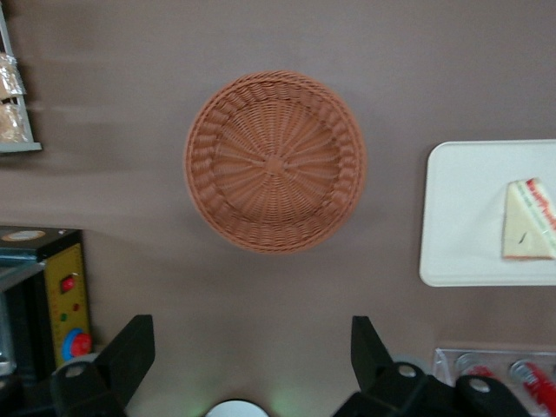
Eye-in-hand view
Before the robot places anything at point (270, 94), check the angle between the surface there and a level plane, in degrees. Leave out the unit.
52
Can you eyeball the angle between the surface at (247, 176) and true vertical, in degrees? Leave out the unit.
89
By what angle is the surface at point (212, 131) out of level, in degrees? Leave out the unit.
53
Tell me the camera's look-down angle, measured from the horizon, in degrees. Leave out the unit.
78
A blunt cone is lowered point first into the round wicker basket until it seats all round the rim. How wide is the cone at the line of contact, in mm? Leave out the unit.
273
